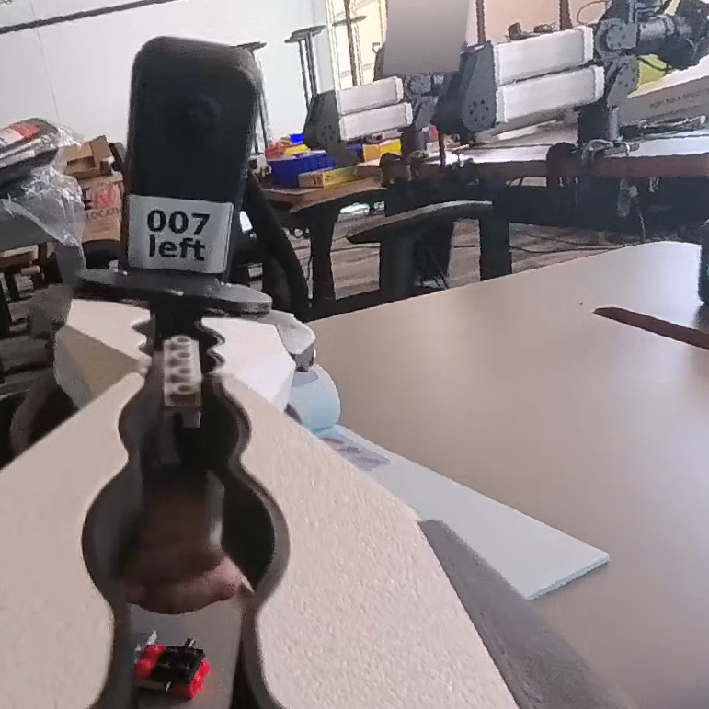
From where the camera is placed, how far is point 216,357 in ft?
0.619

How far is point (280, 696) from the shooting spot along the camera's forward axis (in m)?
0.069

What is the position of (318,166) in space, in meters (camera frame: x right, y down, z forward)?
(-0.174, -0.671, 2.889)

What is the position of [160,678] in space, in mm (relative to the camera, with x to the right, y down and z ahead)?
(-71, 119, 251)

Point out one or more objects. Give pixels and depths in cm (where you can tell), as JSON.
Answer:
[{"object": "small red-and-black build", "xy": [171, 672], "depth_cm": 25.3}, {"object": "instruction booklet", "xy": [470, 524]}, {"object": "grey plate", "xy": [181, 374], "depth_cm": 15.3}]

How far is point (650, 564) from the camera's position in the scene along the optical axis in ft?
1.025

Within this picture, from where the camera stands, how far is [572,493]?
14.62 inches

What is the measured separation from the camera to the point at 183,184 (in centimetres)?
27.7

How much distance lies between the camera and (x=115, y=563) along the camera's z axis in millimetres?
99

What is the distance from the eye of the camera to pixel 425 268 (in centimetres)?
198.2

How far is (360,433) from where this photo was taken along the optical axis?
1.515ft
